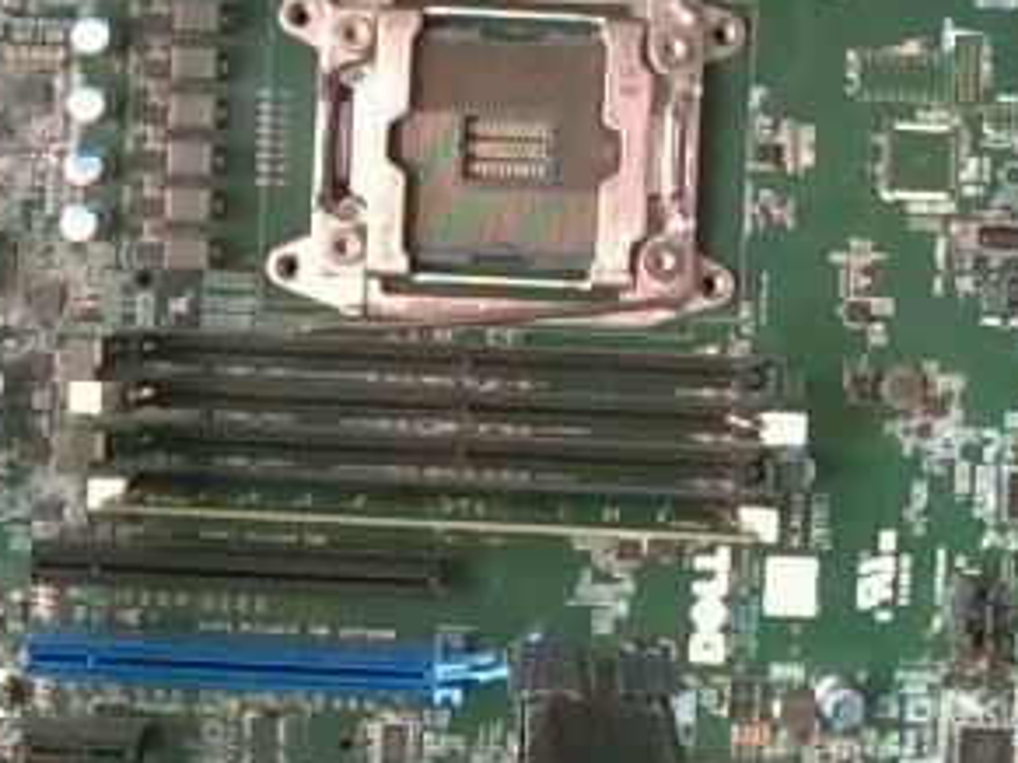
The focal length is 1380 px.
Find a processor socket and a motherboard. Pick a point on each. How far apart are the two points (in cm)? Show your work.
Processor socket: at (502, 120), depth ≈ 30.5 cm
Motherboard: at (456, 243), depth ≈ 30.5 cm
Gap across the image ≈ 2.9 cm
Depth gap = 30.5 − 30.5 = 0.0 cm
Distance = √(gap across the image² + depth gap²) = √(2.9² + 0.0²) = 2.9 cm
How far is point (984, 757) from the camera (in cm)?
31.0
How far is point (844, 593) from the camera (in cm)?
31.0
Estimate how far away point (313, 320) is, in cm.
30.8
